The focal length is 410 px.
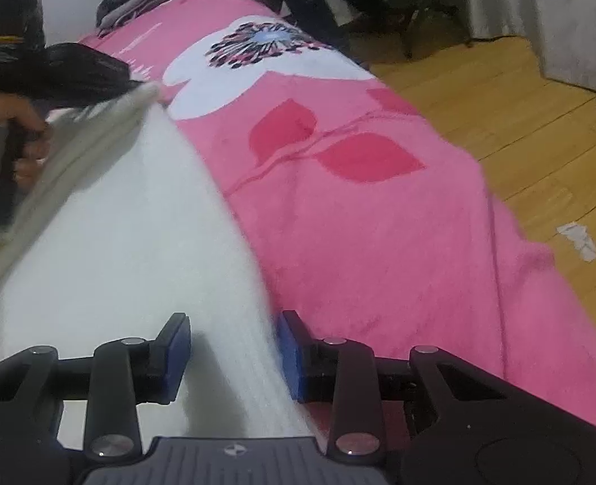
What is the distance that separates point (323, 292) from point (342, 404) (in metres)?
0.103

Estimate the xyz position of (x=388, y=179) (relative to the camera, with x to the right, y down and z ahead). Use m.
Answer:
(0.045, -0.030, 0.204)

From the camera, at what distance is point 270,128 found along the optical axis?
26.3cm

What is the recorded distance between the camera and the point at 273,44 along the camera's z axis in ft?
1.160

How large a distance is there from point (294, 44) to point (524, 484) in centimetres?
37.2

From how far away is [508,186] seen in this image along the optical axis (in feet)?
2.645

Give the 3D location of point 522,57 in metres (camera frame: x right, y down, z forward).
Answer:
(0.702, -0.536, 1.055)

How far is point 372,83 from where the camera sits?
27.9 cm

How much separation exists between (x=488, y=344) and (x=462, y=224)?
5.6 centimetres

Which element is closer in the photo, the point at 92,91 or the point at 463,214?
the point at 463,214

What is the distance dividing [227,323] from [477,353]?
9.0cm

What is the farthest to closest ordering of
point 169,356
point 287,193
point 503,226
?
point 287,193
point 503,226
point 169,356

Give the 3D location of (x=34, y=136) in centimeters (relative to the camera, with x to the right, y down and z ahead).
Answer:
(-18.7, -7.5, 25.2)

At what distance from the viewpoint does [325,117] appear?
0.254 meters

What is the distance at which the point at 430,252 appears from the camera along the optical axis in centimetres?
17.0

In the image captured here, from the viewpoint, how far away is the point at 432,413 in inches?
2.70

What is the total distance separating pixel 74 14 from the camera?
1381 millimetres

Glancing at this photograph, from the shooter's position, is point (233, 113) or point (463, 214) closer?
point (463, 214)

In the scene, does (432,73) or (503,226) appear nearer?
(503,226)

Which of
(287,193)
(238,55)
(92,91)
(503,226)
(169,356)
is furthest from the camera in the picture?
(238,55)

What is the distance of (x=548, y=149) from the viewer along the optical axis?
0.819 m

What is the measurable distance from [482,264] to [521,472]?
12.1cm

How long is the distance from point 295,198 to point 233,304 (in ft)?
0.278
